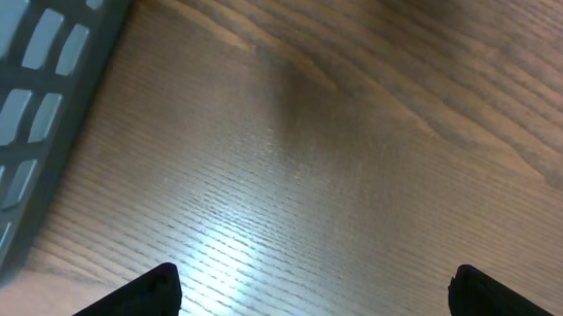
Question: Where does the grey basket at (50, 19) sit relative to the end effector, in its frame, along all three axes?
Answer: Left: 11.0 centimetres; up: 6.6 centimetres; forward: 8.1 centimetres

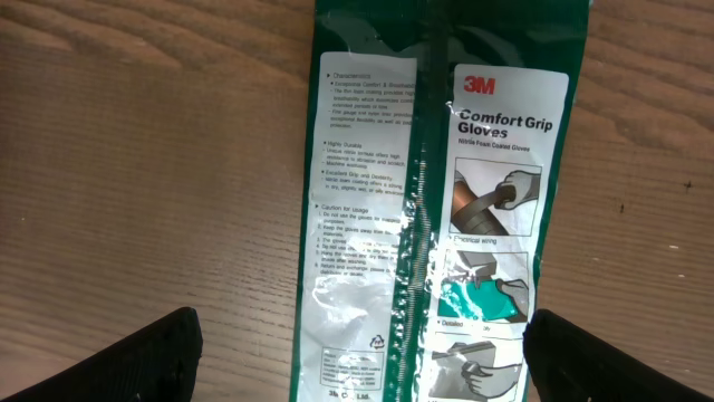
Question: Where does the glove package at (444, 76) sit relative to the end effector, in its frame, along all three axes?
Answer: Right: 4.3 centimetres; up: 4.9 centimetres; forward: 11.8 centimetres

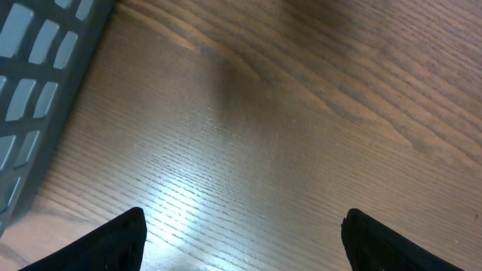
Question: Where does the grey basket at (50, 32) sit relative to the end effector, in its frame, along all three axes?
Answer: Left: 11.1 centimetres; up: 6.4 centimetres; forward: 8.2 centimetres

